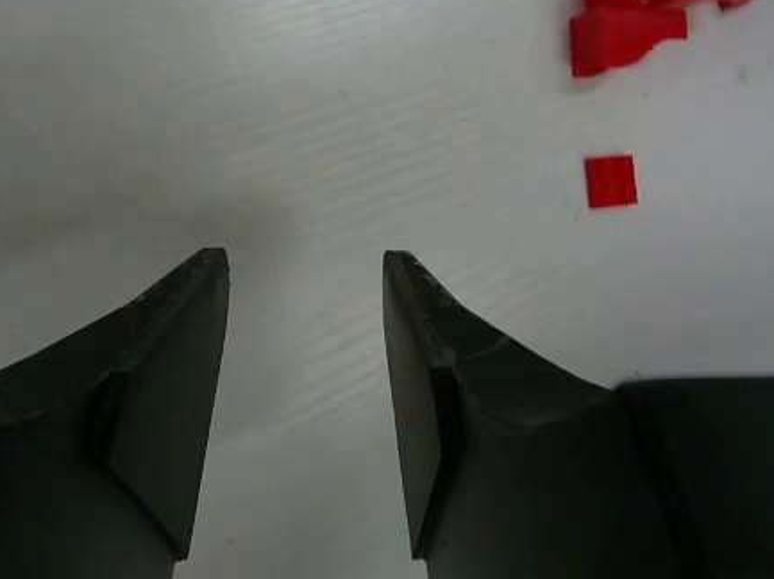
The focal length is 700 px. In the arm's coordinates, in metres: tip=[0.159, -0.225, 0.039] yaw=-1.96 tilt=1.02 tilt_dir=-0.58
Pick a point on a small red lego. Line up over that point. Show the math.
Small red lego: at (610, 174)
Going straight down, the gripper lands at: (277, 264)
Offset right in the image: about 0.106 m
Offset up in the image: about 0.027 m
Image right, in the arm's axes = (cos(yaw), sin(yaw)) = (cos(-1.96), sin(-1.96)) = (-0.379, -0.925)
Image up, in the arm's axes = (-sin(yaw), cos(yaw)) = (0.925, -0.379)
Move = offset right * image right + offset up * image up = 0.106 * (-0.379, -0.925) + 0.027 * (0.925, -0.379) = (-0.015, -0.108) m
New position = tip + move = (0.159, -0.225) + (-0.015, -0.108) = (0.144, -0.333) m
Length of the move = sqrt((-0.015)^2 + (-0.108)^2) = 0.109 m
Lined up already (within 0.02 m)? 0.109 >= 0.02, so no
